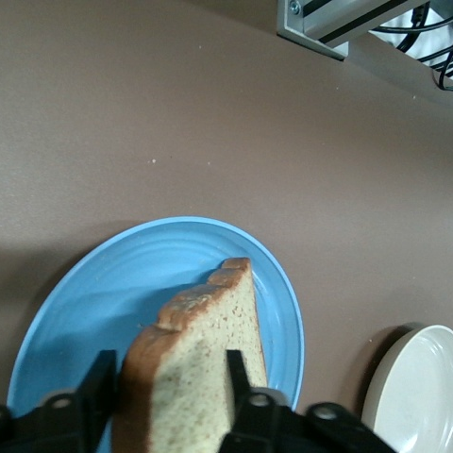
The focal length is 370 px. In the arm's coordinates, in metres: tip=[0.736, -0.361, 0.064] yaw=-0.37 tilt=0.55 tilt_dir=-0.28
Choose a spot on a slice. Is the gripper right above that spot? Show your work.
Slice: at (175, 408)
Spot straight below the gripper: (170, 368)
Error right in the picture ≈ -0.005 m
Error up in the picture ≈ -0.011 m
Picture right, in the arm's axes = (cos(yaw), sin(yaw)) = (cos(-0.37), sin(-0.37)) = (0.932, -0.362)
Picture up, in the arm's axes = (-sin(yaw), cos(yaw)) = (0.362, 0.932)
Move = error right * picture right + error up * picture up = -0.005 * (0.932, -0.362) + (-0.011) * (0.362, 0.932) = (-0.009, -0.008) m
Target = tip + move = (0.736, -0.361) + (-0.009, -0.008) = (0.727, -0.369) m
Length of the move = sqrt((-0.009)^2 + (-0.008)^2) = 0.012 m
Lined up (within 0.02 m)? 0.012 < 0.02, so yes
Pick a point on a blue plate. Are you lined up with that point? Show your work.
Blue plate: at (111, 294)
Spot straight below the gripper: (170, 368)
Error right in the picture ≈ -0.003 m
Error up in the picture ≈ 0.022 m
Picture right, in the arm's axes = (cos(yaw), sin(yaw)) = (cos(-0.37), sin(-0.37)) = (0.932, -0.362)
Picture up, in the arm's axes = (-sin(yaw), cos(yaw)) = (0.362, 0.932)
Move = error right * picture right + error up * picture up = -0.003 * (0.932, -0.362) + 0.022 * (0.362, 0.932) = (0.005, 0.022) m
Target = tip + move = (0.736, -0.361) + (0.005, 0.022) = (0.741, -0.339) m
Length of the move = sqrt(0.005^2 + 0.022^2) = 0.023 m
Lined up (within 0.02 m)? 0.023 >= 0.02, so no
